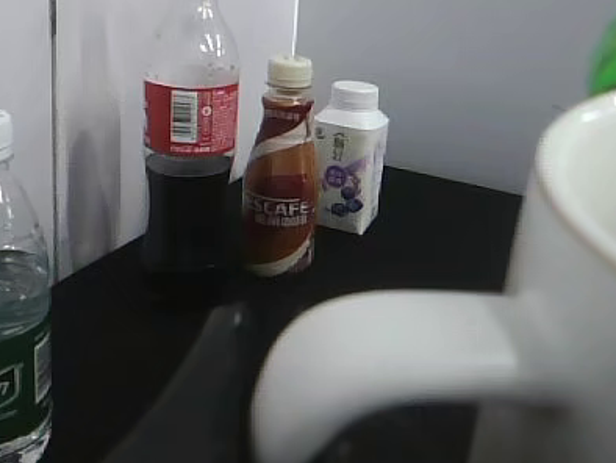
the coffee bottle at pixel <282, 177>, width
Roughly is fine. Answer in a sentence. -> A gripper closing on the coffee bottle at pixel <282, 177> needs an opening of about 2 in.
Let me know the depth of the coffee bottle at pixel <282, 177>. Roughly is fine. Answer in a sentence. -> The coffee bottle at pixel <282, 177> appears at a camera distance of 22 in.
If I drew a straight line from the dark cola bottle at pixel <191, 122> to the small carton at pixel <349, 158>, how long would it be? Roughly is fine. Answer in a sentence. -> In the real scene, the dark cola bottle at pixel <191, 122> and the small carton at pixel <349, 158> are separated by 8 in, point to point.
